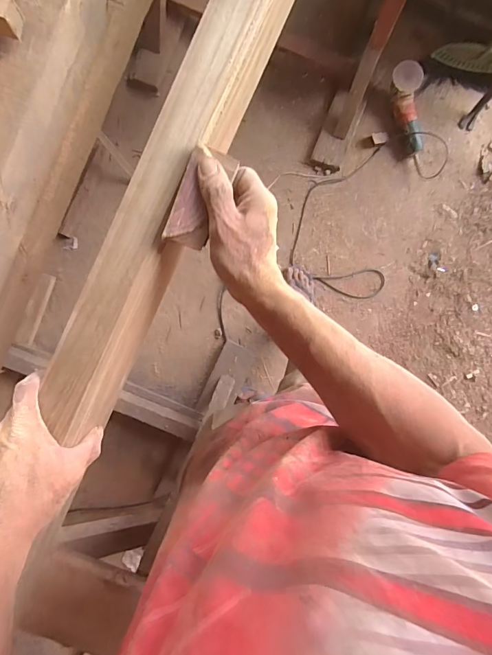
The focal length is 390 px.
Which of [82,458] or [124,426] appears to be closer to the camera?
[82,458]

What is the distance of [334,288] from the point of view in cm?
132.3

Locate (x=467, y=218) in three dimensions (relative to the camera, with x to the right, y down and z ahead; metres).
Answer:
(0.746, -0.367, 1.299)

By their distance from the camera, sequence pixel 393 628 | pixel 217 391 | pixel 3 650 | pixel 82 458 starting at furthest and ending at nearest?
pixel 217 391, pixel 82 458, pixel 3 650, pixel 393 628

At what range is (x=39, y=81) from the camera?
389 millimetres

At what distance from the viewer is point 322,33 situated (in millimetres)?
1333

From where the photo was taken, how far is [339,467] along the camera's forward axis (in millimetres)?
324

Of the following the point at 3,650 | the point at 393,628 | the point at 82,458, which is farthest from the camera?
the point at 82,458

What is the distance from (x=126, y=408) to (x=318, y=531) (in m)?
1.041

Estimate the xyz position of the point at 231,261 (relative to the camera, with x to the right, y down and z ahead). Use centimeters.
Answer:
(-1.3, -5.8, 34.3)

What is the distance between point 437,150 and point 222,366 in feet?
3.361

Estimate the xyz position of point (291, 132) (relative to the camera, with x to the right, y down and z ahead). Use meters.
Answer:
(0.150, -0.649, 1.285)

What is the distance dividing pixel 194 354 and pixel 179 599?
112.0 cm

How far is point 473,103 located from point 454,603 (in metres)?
1.595

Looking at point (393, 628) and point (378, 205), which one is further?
point (378, 205)

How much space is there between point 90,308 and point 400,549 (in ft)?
1.048

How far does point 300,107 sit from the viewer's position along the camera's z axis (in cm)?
125.2

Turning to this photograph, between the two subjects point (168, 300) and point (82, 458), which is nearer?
point (82, 458)

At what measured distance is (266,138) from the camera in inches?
50.69

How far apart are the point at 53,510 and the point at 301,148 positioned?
129.1 centimetres

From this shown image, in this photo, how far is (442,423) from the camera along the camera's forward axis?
318 mm

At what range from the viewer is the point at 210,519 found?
0.325 metres

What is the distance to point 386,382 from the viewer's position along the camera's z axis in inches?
13.25
